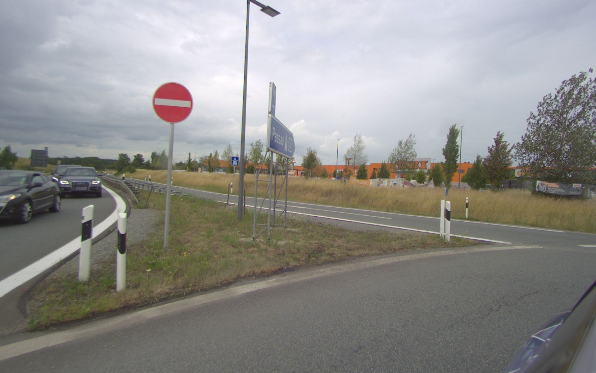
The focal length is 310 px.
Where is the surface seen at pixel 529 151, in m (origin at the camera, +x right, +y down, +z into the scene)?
(20.71, -2.66, 27.10)

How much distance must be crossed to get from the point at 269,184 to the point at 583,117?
27245mm

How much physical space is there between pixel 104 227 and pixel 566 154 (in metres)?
32.3

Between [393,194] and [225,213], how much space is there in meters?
16.6

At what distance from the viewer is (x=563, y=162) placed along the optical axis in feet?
80.7

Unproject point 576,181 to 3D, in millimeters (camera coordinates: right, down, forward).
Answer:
(22608, -82, 24667)

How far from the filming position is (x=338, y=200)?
2241cm

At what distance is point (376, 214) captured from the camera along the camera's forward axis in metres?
13.7

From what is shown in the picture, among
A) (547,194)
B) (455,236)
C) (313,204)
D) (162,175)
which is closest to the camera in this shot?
(455,236)

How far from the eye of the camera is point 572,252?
23.3ft

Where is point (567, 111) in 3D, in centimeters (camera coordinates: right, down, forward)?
(2195, -549, 2475)

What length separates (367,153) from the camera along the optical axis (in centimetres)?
4741

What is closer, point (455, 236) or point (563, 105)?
point (455, 236)

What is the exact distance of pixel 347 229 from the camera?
9.32 metres

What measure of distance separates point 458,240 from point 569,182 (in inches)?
973

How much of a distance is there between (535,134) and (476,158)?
15.8 meters

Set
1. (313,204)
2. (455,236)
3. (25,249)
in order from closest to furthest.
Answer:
(25,249), (455,236), (313,204)

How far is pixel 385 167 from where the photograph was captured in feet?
171

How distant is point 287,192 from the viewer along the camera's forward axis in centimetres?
2846

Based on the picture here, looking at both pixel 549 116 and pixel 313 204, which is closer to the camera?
pixel 313 204

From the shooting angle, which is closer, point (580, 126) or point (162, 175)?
point (580, 126)

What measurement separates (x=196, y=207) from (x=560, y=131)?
2785 centimetres

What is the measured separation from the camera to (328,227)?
31.8 feet
